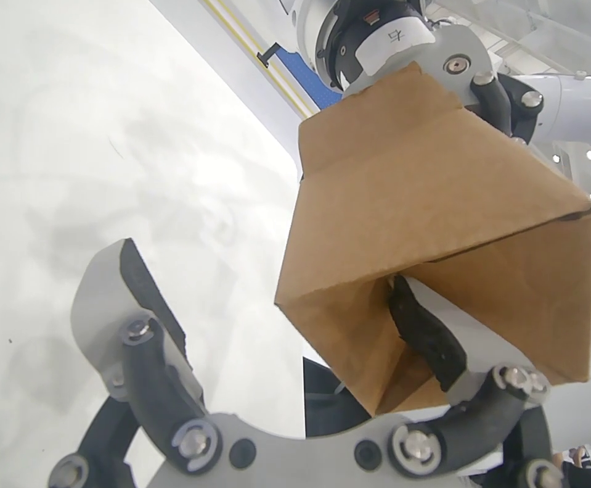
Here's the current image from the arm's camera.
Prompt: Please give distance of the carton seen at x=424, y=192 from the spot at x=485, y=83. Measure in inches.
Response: 3.0in

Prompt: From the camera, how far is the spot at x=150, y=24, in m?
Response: 0.448m

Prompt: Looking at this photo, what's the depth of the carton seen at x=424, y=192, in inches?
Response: 3.2in

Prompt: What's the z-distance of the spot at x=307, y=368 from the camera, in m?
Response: 0.770m

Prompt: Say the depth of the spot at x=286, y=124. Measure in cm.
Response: 255.9cm

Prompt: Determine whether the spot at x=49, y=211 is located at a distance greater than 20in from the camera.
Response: no

